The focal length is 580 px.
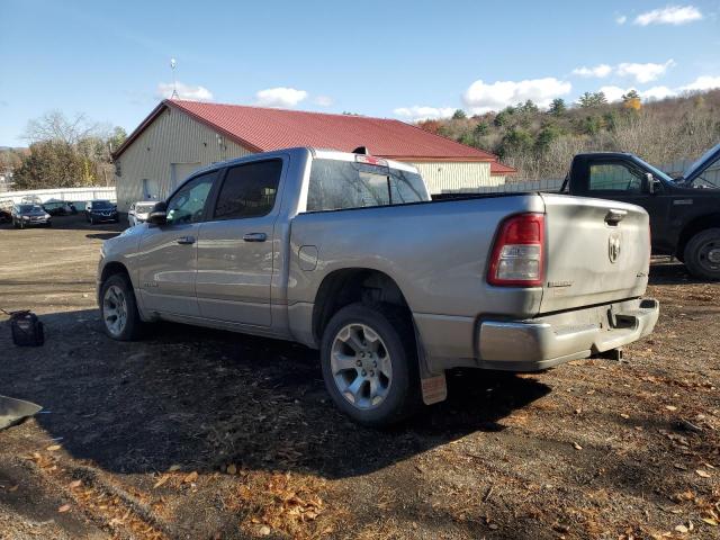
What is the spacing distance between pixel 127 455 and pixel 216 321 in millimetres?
1633

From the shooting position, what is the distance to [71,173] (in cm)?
6462

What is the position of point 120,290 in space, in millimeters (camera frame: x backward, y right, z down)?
(-6270, -2588, 225)

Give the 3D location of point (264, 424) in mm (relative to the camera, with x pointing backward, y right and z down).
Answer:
(-3959, -650, 1058)

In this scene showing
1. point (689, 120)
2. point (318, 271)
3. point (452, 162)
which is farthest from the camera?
point (689, 120)

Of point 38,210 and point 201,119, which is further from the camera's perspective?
point 38,210

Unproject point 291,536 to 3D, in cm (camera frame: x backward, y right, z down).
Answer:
(-271, -32, 124)

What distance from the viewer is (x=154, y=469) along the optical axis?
3.39m

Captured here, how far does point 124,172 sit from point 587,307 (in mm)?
35028

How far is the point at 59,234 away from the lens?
2842 cm

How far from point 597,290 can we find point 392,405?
4.72ft

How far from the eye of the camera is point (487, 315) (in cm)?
314

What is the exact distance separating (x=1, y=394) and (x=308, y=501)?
3.23 m

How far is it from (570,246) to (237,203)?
111 inches

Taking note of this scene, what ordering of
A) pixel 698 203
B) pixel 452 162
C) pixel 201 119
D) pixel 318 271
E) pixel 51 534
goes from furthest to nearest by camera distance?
pixel 452 162
pixel 201 119
pixel 698 203
pixel 318 271
pixel 51 534

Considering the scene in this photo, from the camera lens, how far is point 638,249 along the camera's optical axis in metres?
3.93

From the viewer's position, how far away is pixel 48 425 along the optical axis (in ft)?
13.5

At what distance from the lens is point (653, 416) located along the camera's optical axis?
12.8 ft

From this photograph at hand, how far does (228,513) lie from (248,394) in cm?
168

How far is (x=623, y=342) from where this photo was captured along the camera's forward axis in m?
3.65

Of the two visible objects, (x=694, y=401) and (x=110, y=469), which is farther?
(x=694, y=401)

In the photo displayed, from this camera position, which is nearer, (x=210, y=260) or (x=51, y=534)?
(x=51, y=534)

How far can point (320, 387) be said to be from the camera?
15.3 feet
